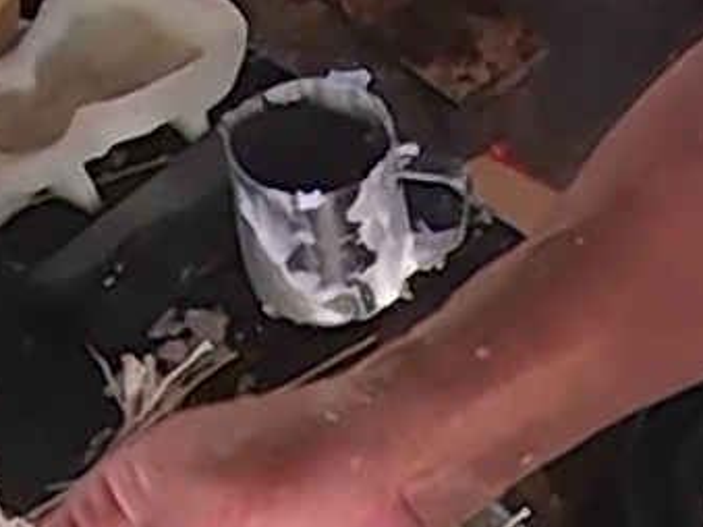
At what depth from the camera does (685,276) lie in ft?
1.48

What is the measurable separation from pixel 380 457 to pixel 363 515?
0.02 meters

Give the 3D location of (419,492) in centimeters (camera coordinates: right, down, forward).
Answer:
(2.1, 6.9, 40.4)

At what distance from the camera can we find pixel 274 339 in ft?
2.38

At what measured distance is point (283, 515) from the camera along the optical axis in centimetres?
36.9

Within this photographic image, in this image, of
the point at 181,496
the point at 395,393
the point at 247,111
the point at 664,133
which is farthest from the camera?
the point at 247,111

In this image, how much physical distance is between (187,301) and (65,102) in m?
0.15

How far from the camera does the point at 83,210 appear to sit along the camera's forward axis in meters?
0.79

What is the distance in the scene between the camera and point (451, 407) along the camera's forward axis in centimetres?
41.2

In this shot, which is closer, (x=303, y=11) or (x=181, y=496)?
(x=181, y=496)

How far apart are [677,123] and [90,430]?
0.35 meters

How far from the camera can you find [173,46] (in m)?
0.81

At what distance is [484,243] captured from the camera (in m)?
0.77

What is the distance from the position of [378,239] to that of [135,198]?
0.18 meters

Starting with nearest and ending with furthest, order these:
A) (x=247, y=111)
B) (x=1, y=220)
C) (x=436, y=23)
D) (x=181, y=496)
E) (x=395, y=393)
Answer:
(x=181, y=496)
(x=395, y=393)
(x=247, y=111)
(x=1, y=220)
(x=436, y=23)

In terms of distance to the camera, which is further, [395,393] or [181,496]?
[395,393]

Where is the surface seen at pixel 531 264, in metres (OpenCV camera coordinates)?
(0.060, 0.000, 0.448)

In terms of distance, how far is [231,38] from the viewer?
2.616 ft

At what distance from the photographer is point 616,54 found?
6.118 feet

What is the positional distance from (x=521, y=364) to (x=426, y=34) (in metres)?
1.53

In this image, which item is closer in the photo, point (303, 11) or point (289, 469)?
point (289, 469)

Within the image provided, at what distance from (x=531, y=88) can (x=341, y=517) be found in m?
1.50

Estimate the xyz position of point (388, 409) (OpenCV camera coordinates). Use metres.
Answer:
(0.011, 0.043, 0.399)
